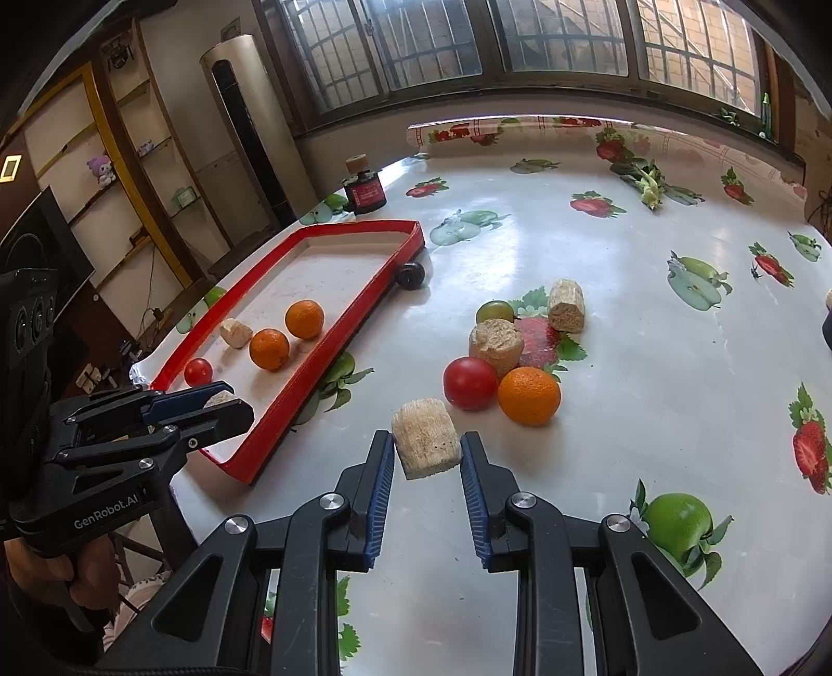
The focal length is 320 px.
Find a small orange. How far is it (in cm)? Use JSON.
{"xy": [527, 393], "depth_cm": 16.5}
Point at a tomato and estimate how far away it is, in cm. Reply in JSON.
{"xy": [469, 378], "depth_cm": 18.4}
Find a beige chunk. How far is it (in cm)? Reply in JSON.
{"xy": [429, 446], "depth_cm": 11.6}
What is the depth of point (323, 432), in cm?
21.1
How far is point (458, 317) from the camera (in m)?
0.255
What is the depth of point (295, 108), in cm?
150.5
